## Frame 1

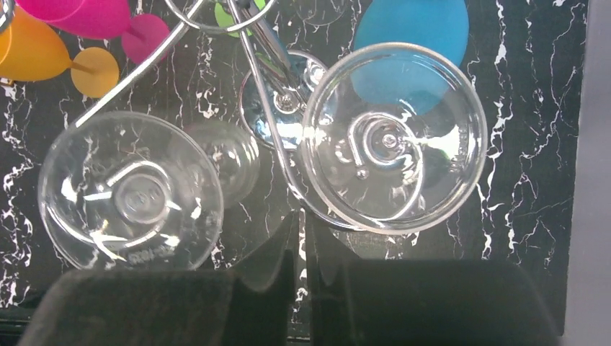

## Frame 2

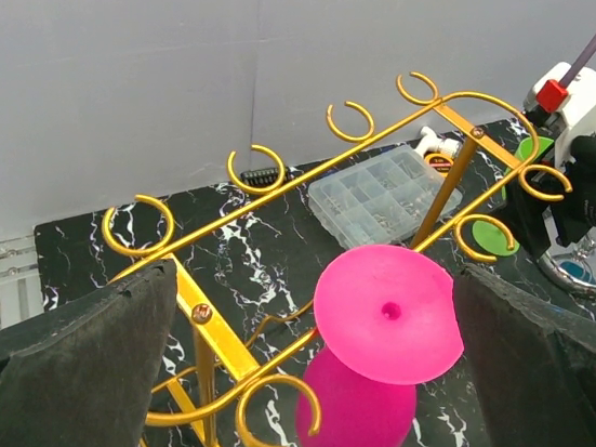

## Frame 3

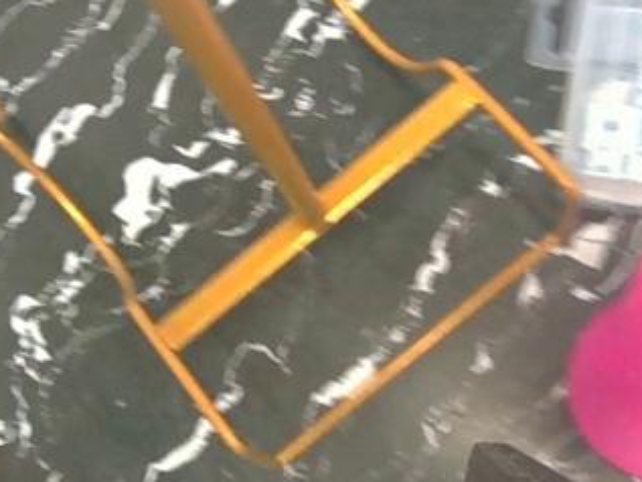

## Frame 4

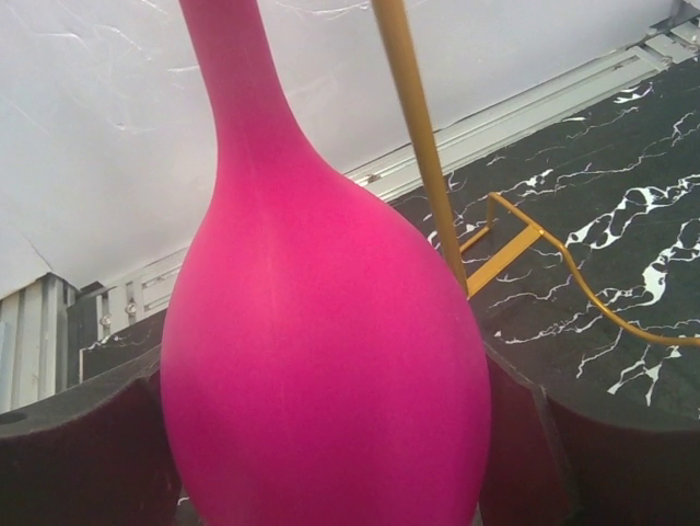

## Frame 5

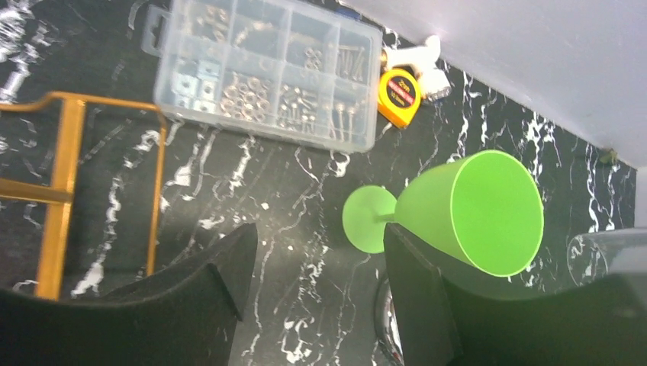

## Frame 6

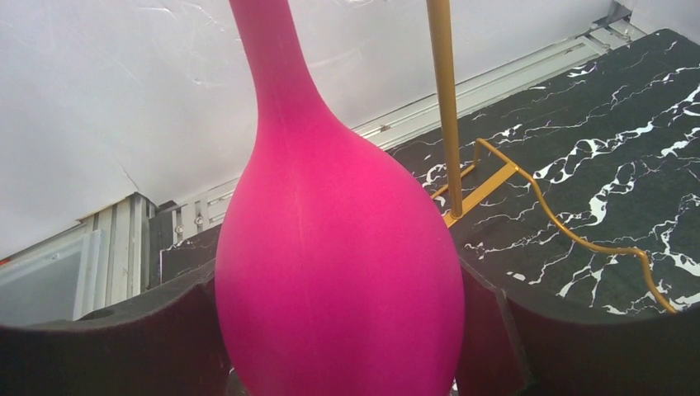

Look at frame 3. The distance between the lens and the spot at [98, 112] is 41cm.
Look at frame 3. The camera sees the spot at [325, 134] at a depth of 39cm.
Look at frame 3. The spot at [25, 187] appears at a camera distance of 40cm.
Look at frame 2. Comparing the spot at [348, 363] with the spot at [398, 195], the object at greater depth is the spot at [398, 195].
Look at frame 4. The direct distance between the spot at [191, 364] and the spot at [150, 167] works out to 42cm.
